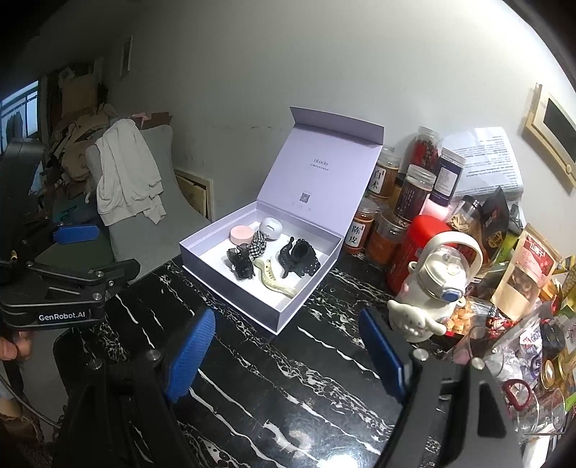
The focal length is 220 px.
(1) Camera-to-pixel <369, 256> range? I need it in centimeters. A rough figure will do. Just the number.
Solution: 47
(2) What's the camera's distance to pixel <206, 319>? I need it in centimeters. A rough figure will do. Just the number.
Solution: 10
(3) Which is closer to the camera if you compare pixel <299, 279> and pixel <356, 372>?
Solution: pixel <356, 372>
